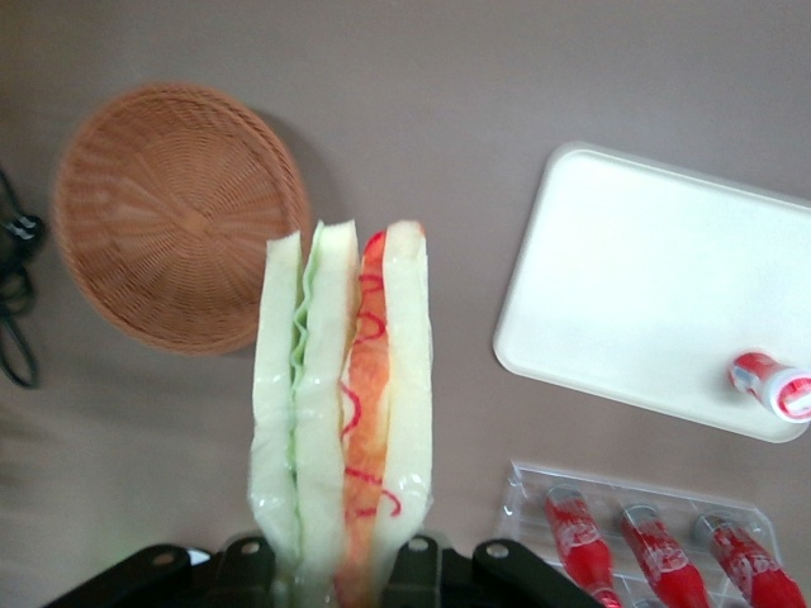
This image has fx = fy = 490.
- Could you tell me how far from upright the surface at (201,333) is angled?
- 41°
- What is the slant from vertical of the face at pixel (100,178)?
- 39°
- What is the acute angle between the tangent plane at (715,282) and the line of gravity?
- 90°
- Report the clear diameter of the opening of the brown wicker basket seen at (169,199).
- 10.6 inches
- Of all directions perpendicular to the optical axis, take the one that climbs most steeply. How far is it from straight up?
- 78°
